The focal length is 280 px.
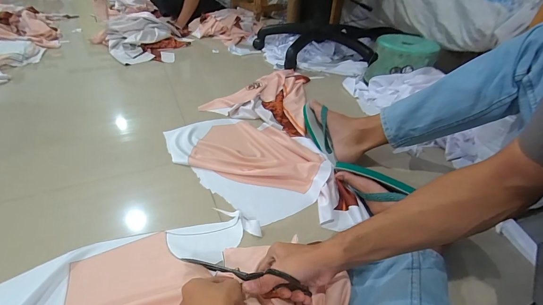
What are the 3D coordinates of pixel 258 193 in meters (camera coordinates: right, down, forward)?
(-0.031, 0.094, 0.637)

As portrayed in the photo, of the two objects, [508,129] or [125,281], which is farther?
[508,129]

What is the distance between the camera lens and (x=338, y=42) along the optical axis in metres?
1.385

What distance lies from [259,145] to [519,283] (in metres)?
0.598

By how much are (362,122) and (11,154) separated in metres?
0.913

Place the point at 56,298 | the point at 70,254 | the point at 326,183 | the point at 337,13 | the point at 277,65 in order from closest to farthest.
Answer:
1. the point at 56,298
2. the point at 70,254
3. the point at 326,183
4. the point at 277,65
5. the point at 337,13

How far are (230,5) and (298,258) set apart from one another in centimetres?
187.0

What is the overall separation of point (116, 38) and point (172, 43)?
26.5 cm

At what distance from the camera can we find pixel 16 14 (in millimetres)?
1479

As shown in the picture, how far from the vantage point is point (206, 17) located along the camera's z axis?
1645 millimetres

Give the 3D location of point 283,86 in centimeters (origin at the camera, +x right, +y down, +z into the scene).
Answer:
(4.5, -25.6, 106.4)

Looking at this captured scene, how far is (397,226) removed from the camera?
0.378 metres

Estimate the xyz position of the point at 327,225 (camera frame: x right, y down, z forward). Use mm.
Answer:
(117, 152, 570)

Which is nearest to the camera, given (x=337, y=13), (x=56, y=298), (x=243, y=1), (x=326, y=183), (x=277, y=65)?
(x=56, y=298)

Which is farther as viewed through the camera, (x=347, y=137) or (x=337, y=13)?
(x=337, y=13)

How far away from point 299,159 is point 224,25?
1.236 m

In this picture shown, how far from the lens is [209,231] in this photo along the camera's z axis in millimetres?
546

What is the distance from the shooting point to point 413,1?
1.269m

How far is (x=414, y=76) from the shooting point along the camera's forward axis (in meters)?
1.047

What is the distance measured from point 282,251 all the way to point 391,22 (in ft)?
4.866

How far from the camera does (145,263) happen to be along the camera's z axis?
0.484 meters

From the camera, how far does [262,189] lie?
0.648m

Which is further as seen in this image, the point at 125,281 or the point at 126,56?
the point at 126,56
